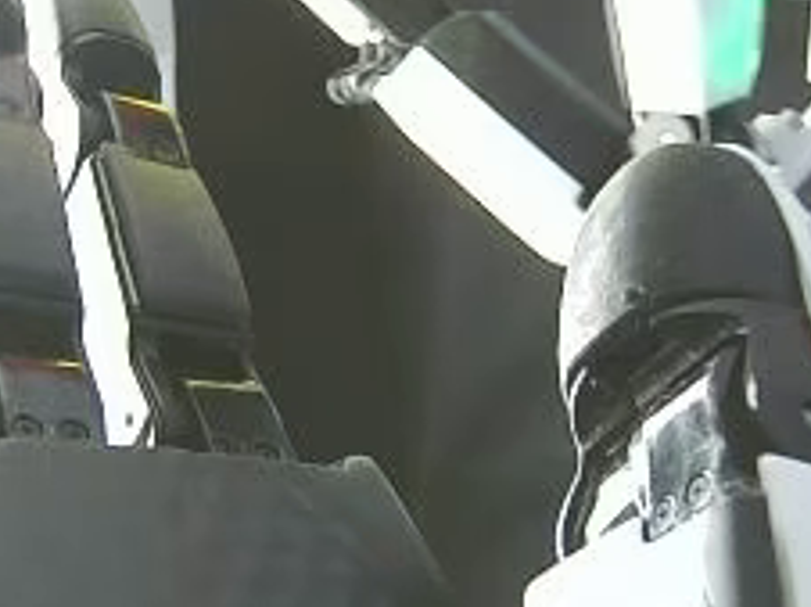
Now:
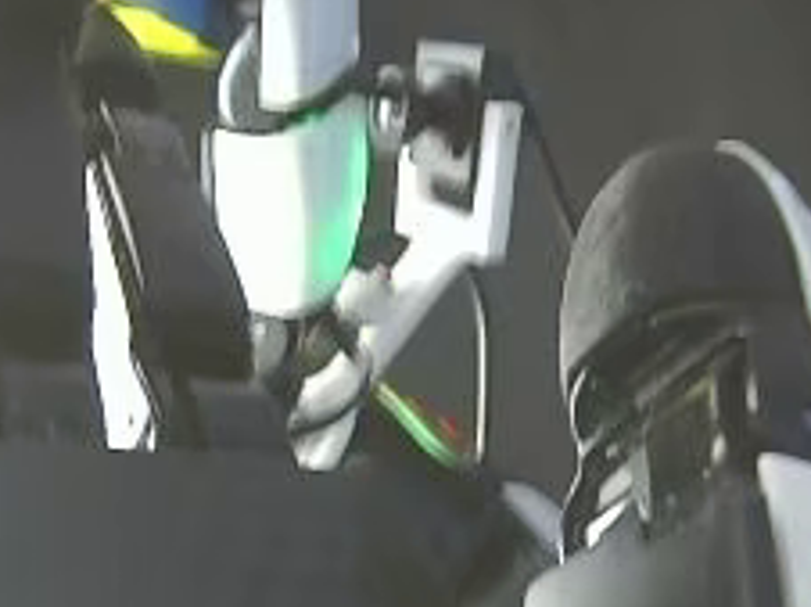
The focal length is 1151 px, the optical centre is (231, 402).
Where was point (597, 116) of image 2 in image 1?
out of view
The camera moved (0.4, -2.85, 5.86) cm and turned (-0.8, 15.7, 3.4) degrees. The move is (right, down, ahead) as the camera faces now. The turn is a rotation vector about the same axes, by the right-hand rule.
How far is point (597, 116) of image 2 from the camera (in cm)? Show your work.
Same point in image 1: out of view, so can't triangulate
Estimated depth ≈ 85.8 cm
